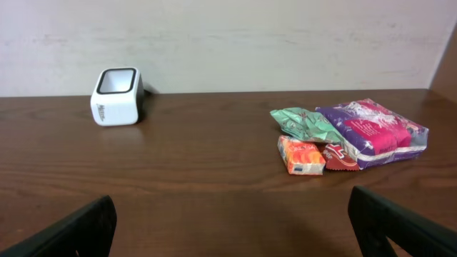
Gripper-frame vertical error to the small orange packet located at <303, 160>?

down by 111 mm

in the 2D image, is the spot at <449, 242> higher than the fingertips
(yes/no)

no

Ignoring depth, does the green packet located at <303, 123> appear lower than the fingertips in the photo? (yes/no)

no

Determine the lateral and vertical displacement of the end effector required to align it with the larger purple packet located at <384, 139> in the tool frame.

right by 227 mm / down by 83 mm

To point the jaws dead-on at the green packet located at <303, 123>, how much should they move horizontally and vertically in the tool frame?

right by 124 mm / down by 80 mm

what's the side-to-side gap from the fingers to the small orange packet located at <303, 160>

right by 111 mm

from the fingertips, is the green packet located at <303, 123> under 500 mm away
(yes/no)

yes

